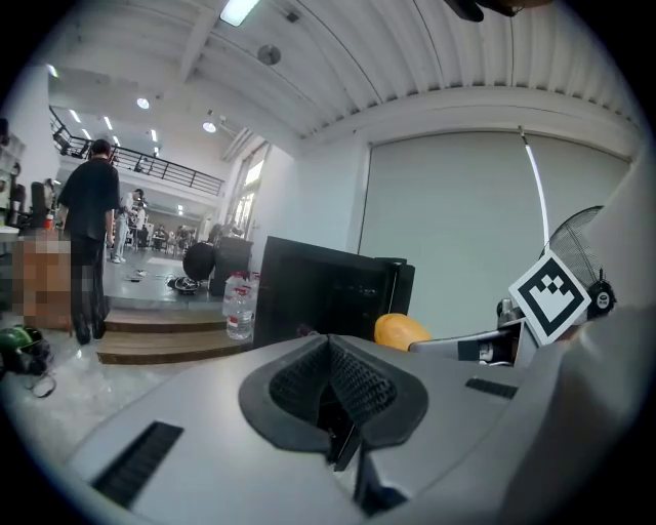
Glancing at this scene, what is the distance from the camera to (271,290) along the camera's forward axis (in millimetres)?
327

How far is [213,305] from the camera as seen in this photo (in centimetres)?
171.6

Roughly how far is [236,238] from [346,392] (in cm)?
252.0

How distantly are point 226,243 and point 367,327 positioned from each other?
90.30 inches

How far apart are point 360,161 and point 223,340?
251.8 cm

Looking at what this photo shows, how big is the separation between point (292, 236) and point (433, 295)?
1848mm

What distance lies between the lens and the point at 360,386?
74 millimetres

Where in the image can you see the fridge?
[306, 291]

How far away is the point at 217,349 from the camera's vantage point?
1165 millimetres

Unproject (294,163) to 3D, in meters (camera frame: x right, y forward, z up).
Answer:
(-0.603, 2.423, 1.713)

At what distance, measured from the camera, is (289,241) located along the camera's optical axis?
0.35 m

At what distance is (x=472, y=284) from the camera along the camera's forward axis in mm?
1042

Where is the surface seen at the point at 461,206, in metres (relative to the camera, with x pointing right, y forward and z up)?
(1.227, 1.134, 0.505)

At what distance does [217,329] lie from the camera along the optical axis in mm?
1429

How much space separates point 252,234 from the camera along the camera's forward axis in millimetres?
2978

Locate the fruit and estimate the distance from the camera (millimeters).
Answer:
(401, 331), 182 millimeters

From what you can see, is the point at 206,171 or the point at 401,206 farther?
the point at 206,171

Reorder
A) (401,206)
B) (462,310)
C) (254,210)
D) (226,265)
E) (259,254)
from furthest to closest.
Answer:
1. (254,210)
2. (259,254)
3. (226,265)
4. (401,206)
5. (462,310)

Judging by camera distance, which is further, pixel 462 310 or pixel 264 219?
pixel 264 219
